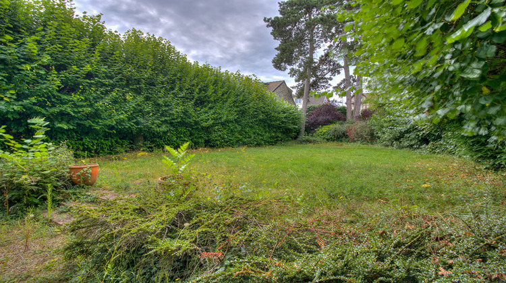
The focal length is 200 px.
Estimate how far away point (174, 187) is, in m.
1.927
